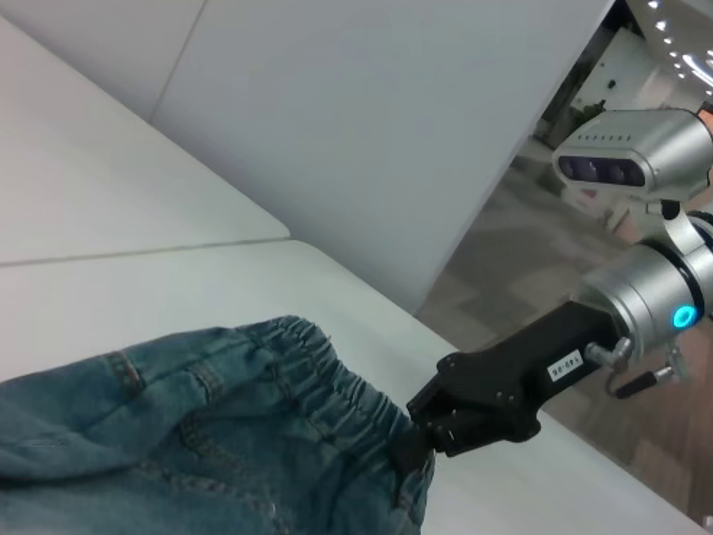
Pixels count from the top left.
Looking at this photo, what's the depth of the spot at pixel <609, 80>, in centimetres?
The spot at pixel <609, 80> sits about 611.9cm away.
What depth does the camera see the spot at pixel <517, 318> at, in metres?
I'd estimate 3.516m.
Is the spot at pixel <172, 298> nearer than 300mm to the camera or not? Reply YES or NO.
NO.
